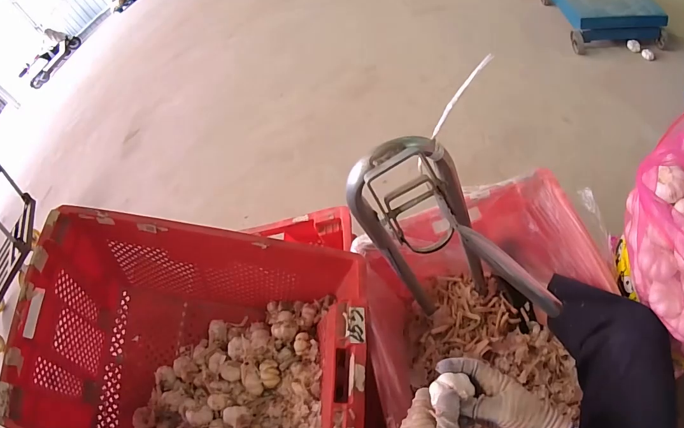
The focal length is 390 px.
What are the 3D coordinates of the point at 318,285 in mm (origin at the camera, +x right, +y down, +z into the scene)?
(-48, 143, 781)

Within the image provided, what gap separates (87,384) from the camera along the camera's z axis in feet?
2.387

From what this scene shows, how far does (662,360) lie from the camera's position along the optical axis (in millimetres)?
335

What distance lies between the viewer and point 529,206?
69.2cm

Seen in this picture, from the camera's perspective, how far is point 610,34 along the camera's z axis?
1.235m

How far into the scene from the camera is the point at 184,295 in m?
0.884

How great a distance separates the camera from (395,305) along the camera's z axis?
742mm

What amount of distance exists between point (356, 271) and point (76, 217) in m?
0.568

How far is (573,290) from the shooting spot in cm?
63.5

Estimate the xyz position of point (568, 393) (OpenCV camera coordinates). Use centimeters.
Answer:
(45.5, 35.4, 63.8)

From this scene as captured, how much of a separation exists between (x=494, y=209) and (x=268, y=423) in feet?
2.015

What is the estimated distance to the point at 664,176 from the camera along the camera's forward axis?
359mm

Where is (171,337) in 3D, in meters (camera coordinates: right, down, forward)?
(-0.416, 0.287, 0.854)

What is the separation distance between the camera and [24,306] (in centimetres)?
52.0
